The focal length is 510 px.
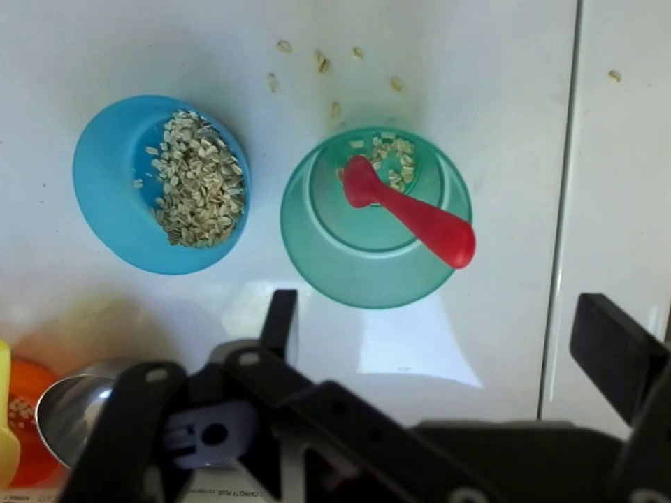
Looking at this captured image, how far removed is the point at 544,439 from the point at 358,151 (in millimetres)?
284

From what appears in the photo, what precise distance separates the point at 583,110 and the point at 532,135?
0.04 meters

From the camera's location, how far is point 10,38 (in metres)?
0.36

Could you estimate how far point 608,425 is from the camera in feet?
1.42

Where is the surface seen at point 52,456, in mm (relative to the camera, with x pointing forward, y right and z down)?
(454, -251, 182)

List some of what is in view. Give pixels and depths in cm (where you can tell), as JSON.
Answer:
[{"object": "blue bowl", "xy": [110, 175], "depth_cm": 36.5}, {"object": "red spoon", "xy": [425, 220], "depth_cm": 24.3}, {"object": "translucent green cup", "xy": [369, 280]}]

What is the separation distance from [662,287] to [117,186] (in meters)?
0.41

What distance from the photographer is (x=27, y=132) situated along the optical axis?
384mm

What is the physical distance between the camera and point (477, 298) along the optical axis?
40.1 centimetres

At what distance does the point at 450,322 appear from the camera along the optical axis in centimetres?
41.0

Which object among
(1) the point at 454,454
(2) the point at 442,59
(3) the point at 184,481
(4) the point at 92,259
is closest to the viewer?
(1) the point at 454,454

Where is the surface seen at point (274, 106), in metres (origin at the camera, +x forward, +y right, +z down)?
(0.356, -0.042, -0.101)

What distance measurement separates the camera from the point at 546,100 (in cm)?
34.1

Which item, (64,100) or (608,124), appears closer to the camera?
(608,124)

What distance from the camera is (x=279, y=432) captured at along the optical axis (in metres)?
0.10

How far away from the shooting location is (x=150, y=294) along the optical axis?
422 millimetres

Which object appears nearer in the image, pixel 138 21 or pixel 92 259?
pixel 138 21

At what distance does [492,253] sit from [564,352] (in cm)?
10.7
